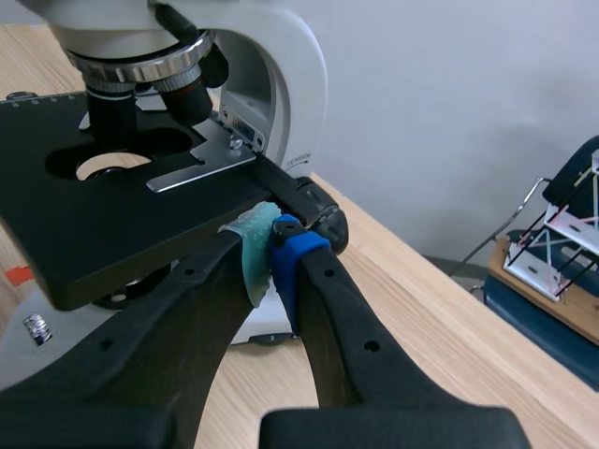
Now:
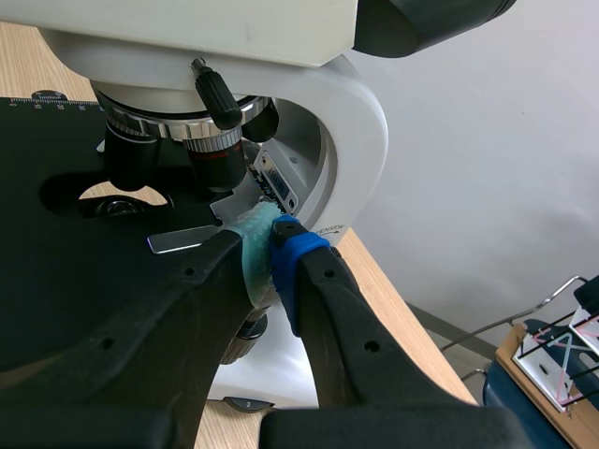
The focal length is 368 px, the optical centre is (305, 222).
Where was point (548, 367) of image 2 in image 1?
[536, 266]
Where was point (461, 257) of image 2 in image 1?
[435, 192]
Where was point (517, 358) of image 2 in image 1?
[507, 266]
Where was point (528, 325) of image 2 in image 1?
[510, 236]
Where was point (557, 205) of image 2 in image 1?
[507, 118]
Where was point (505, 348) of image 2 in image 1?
[495, 261]
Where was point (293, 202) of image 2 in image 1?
[260, 140]
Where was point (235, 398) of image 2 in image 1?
[260, 335]
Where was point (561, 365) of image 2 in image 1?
[546, 261]
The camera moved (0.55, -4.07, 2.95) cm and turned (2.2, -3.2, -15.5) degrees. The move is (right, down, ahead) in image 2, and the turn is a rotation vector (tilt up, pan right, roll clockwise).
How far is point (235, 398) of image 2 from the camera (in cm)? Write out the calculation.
Same point in image 1: (260, 335)
Lens distortion: small
Corrected for the turn = (260, 335) rotated by (-2.2, 3.2, 15.5) degrees = (250, 336)
Parallax in y = 336 - 398 = -62 px
Pixels from centre = 336 - 222 = 114 px
Depth = (focal length · move down - pixels from centre · move ahead) / parallax = (368 · (-4.07) - 114 · 2.95) / (-62) = (-1497.76 - 336.3) / (-62) = -1834.06 / (-62) = 29.6 cm
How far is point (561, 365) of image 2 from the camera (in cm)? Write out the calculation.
Same point in image 1: (546, 261)
Lens distortion: small
Corrected for the turn = (546, 261) rotated by (-2.2, 3.2, 15.5) degrees = (556, 346)
Parallax in y = 346 - 365 = -19 px
Pixels from centre = 346 - 222 = 124 px
Depth = (focal length · move down - pixels from centre · move ahead) / parallax = (368 · (-4.07) - 124 · 2.95) / (-19) = (-1497.76 - 365.8) / (-19) = -1863.56 / (-19) = 98.1 cm
